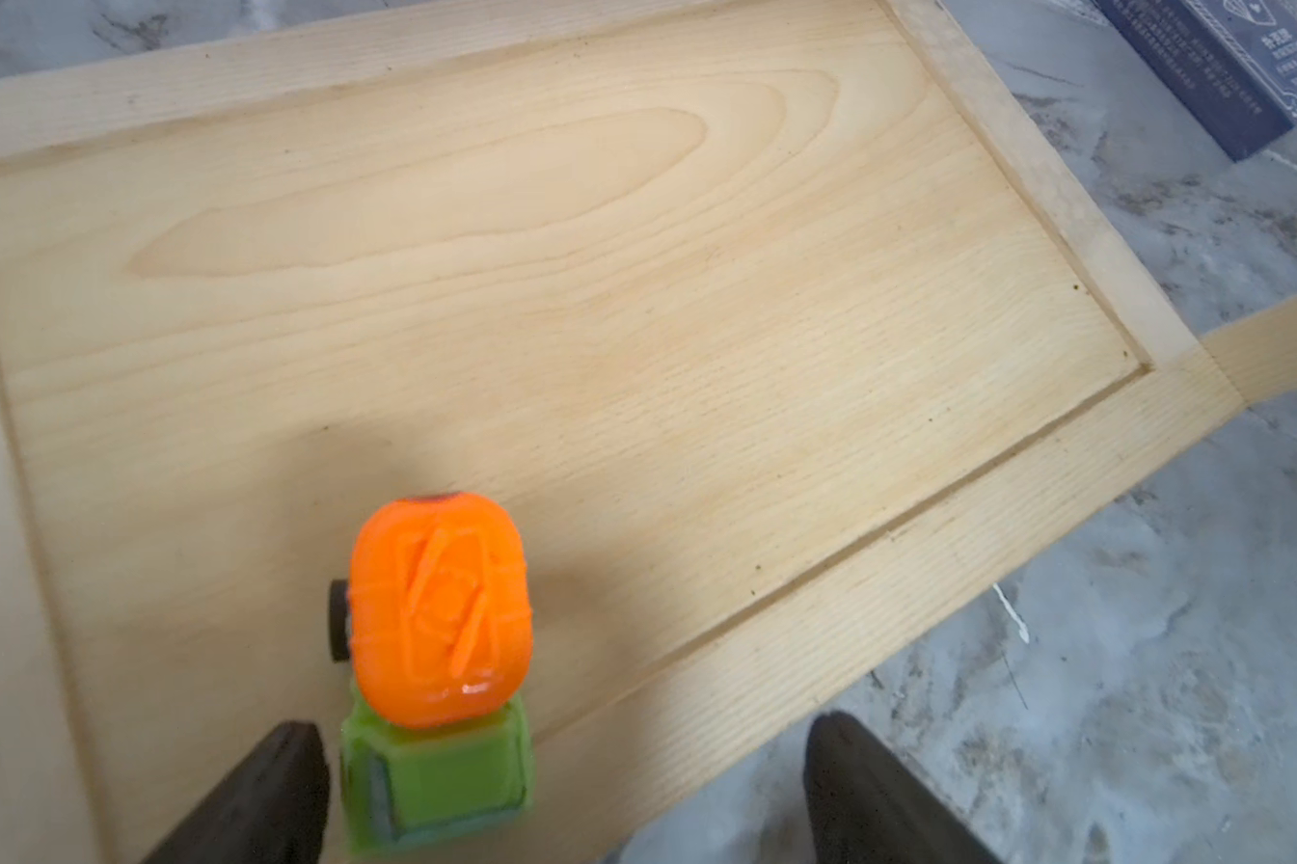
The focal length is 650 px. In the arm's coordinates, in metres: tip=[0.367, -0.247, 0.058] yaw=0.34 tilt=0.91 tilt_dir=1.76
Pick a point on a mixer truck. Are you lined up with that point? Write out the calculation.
Mixer truck: at (435, 642)
Going straight down, the gripper lands at: (535, 739)
Error right in the image ≈ -0.020 m
Error up in the image ≈ 0.012 m
Image right, in the arm's axes = (cos(yaw), sin(yaw)) = (cos(0.34), sin(0.34)) = (0.943, 0.333)
Image up, in the arm's axes = (-sin(yaw), cos(yaw)) = (-0.333, 0.943)
Move = error right × image right + error up × image up = -0.020 × (0.943, 0.333) + 0.012 × (-0.333, 0.943) = (-0.023, 0.005) m
Goal = tip + move = (0.367, -0.247) + (-0.023, 0.005) = (0.344, -0.242) m
Length of the move = √((-0.023)² + 0.005²) = 0.024 m
Lined up (within 0.02 m)? 0.024 ≥ 0.02, so no
